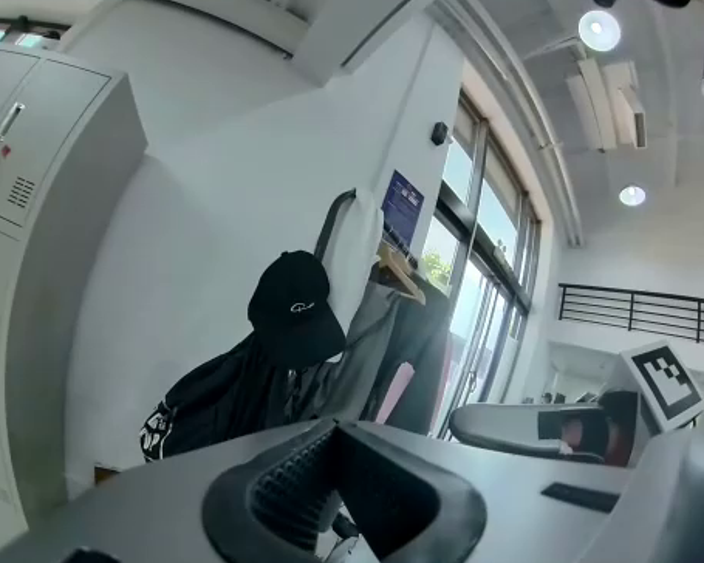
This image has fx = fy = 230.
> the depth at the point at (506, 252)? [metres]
Somewhere near 3.243 metres.
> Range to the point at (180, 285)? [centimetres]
It's roughly 80.9 centimetres from the lens.
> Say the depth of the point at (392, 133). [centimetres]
142.4 centimetres from the camera.
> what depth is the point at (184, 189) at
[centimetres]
81.2 centimetres.
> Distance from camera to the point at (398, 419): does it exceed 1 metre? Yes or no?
No
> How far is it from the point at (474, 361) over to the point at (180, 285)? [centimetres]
Roughly 306.9 centimetres.
